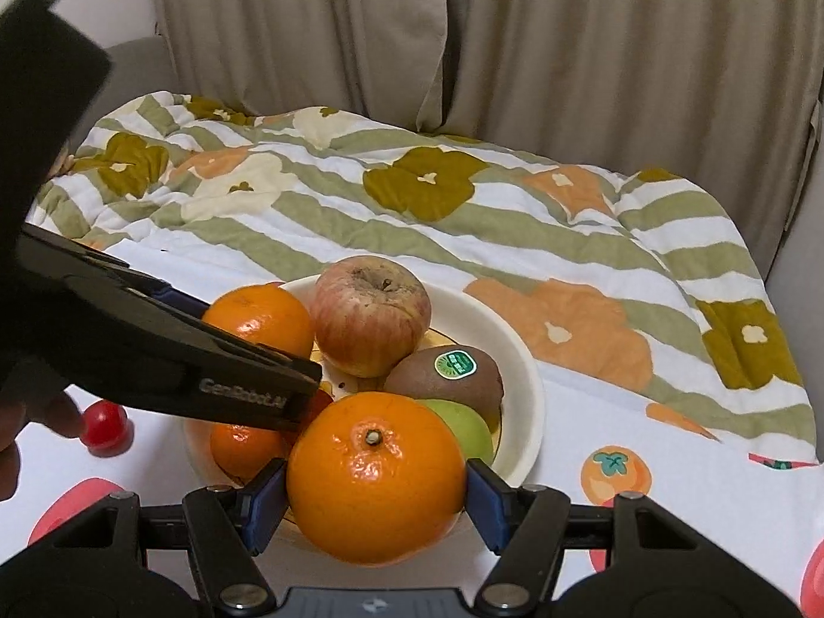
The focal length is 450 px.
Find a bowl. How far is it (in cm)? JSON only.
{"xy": [460, 321], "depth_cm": 28.6}
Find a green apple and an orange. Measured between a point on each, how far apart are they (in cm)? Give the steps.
Green apple: pixel (474, 437), depth ~ 18.6 cm
Orange: pixel (377, 469), depth ~ 11.4 cm
Offset in the image plane ~ 4.3 cm
Depth offset = 18.6 - 11.4 = 7.2 cm
Total distance = sqrt(offset in the image plane**2 + depth offset**2) = sqrt(4.3**2 + 7.2**2) = 8.4 cm
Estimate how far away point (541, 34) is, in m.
0.848
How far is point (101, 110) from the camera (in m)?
1.071
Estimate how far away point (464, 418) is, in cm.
19.1
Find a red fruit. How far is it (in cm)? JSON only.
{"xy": [109, 431], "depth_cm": 23.1}
